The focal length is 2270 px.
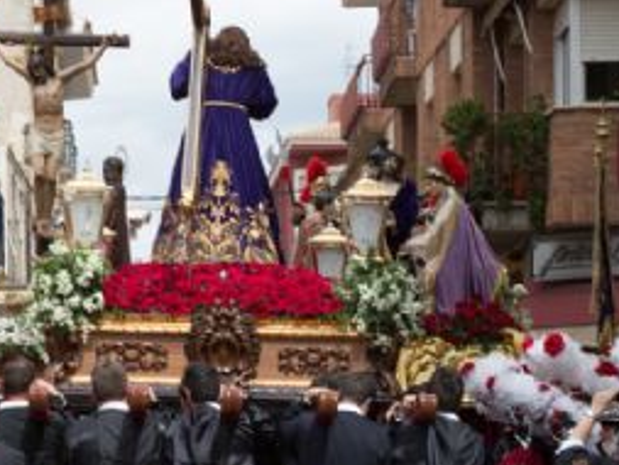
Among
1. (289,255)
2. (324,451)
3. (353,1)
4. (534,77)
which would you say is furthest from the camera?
(353,1)

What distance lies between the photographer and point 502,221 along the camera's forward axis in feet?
85.5

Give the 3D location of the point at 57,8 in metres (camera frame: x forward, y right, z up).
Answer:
(43.36, -4.81, 4.27)

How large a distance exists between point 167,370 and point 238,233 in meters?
2.35

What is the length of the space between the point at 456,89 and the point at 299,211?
47.1 feet

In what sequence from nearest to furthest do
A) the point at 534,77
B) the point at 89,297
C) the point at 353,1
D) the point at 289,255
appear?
the point at 89,297
the point at 289,255
the point at 534,77
the point at 353,1

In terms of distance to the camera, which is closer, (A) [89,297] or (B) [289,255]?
(A) [89,297]

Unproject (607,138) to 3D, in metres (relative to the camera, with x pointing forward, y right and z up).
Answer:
(23.51, 3.07, 0.97)

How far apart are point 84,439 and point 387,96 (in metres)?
26.0

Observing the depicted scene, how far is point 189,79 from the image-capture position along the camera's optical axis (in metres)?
17.2

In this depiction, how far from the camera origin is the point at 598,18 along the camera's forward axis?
25269 millimetres

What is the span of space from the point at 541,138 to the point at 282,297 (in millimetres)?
11002

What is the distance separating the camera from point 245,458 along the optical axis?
40.9ft

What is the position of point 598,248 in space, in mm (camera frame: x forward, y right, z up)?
(19313, 2447, -137)

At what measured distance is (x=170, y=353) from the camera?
14624 mm

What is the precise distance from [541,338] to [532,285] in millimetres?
13867

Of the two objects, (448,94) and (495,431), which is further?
(448,94)

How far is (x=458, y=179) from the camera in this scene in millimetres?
16820

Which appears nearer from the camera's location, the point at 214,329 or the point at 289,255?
the point at 214,329

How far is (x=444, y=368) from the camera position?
43.1ft

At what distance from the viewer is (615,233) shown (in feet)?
79.6

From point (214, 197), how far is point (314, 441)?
4805 millimetres

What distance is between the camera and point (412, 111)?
38808 mm
